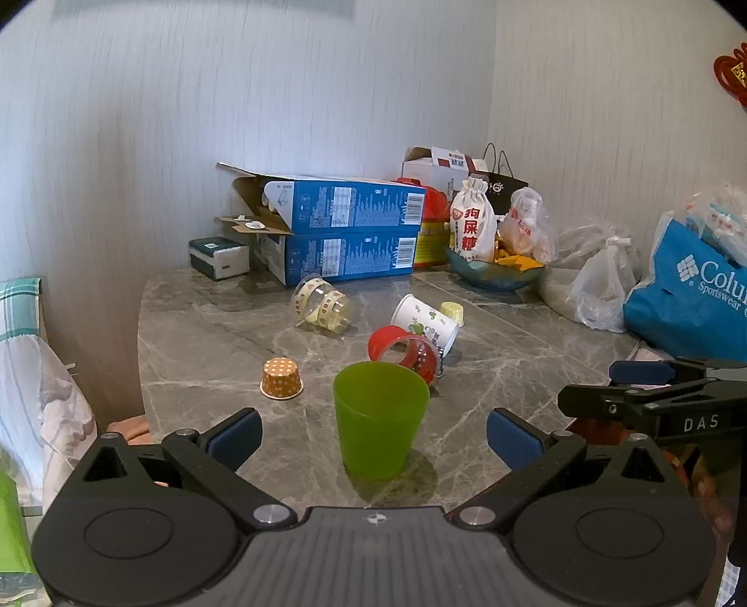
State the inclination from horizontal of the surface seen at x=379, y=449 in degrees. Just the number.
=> 83
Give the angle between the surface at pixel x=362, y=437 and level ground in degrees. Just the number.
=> 81
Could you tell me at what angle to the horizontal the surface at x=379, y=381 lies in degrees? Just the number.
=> 62
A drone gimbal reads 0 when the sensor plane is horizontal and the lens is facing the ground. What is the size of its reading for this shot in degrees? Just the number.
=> 67
